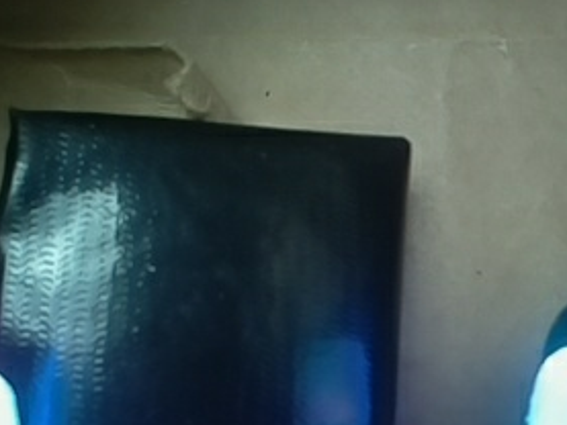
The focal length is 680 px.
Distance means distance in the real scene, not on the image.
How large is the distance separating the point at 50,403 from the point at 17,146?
2.7 cm

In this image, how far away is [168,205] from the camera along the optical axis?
73mm

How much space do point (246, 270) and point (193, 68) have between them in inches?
1.45

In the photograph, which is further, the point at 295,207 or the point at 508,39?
the point at 508,39

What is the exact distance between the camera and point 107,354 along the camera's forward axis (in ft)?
0.23

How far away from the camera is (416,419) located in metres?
0.10

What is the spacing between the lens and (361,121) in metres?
0.10

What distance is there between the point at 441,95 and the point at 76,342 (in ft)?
0.20

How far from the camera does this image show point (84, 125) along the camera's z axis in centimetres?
7.2

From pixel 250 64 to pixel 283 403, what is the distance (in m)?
0.05

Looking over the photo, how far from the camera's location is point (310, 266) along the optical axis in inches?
2.94

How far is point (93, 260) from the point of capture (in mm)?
71

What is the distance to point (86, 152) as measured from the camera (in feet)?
0.24

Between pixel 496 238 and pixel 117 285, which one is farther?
pixel 496 238

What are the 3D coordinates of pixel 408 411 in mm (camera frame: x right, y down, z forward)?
(17, 27, 96)

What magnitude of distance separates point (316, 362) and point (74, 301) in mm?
26

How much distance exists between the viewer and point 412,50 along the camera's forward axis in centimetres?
10.1

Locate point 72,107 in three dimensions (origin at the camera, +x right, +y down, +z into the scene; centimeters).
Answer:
(-3.2, -1.6, 9.9)

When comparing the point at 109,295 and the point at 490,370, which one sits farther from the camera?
the point at 490,370

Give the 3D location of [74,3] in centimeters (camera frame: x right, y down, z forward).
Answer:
(-3.3, -3.3, 10.2)
